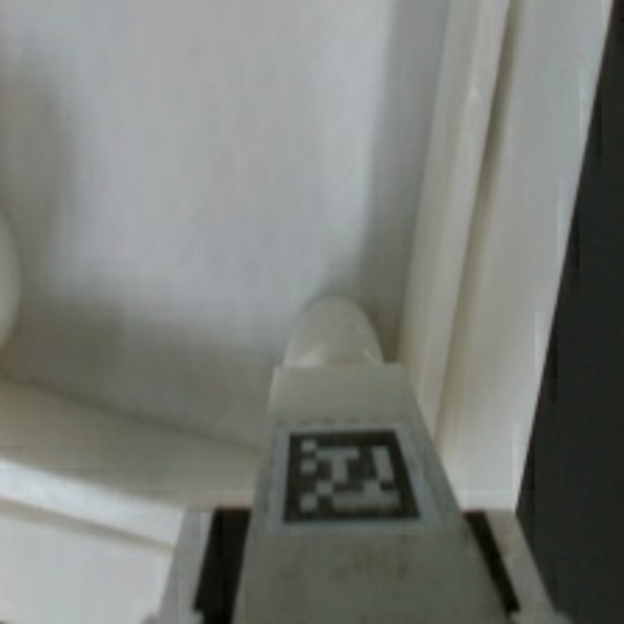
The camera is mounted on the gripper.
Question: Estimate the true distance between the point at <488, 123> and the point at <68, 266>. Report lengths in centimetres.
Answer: 12.2

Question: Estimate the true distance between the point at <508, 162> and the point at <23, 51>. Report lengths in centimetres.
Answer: 13.2

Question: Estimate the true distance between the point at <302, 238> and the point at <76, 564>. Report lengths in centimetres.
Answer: 8.3

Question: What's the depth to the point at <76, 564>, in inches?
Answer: 4.9

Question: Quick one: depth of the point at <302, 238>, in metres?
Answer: 0.136

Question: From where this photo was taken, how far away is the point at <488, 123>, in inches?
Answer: 4.2

